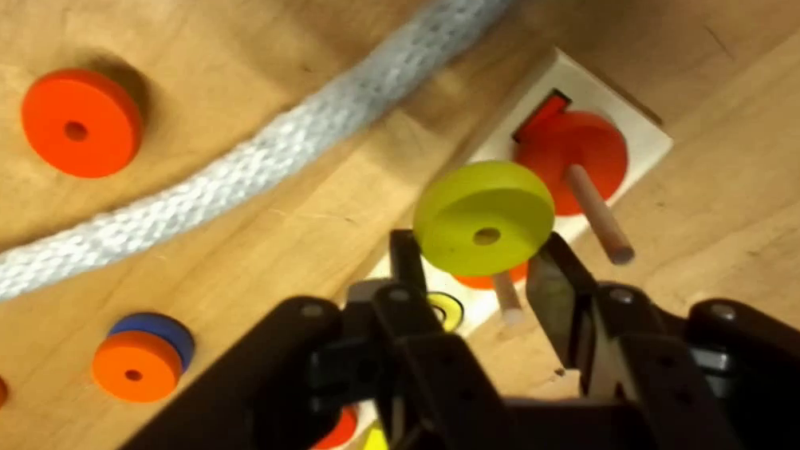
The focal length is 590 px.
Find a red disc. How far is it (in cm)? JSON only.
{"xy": [600, 148], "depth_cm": 19.1}
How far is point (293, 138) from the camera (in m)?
0.20
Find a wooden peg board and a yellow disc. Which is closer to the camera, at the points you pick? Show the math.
Wooden peg board: at (569, 78), depth ≈ 19.1 cm
Yellow disc: at (484, 201), depth ≈ 14.8 cm
Compare the depths: 14.8 < 19.1
Answer: yellow disc
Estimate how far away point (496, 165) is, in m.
0.15
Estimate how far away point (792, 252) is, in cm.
23.7
